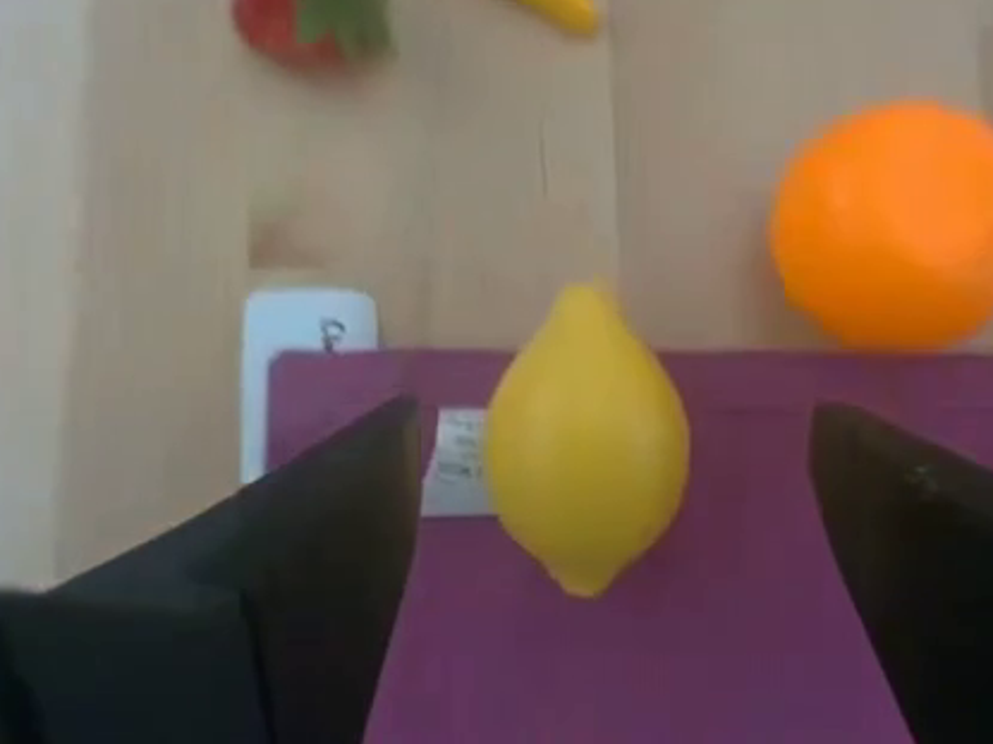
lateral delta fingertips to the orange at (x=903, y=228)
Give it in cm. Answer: 5.7 centimetres right
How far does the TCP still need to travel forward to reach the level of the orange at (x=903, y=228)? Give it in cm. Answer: about 5.0 centimetres
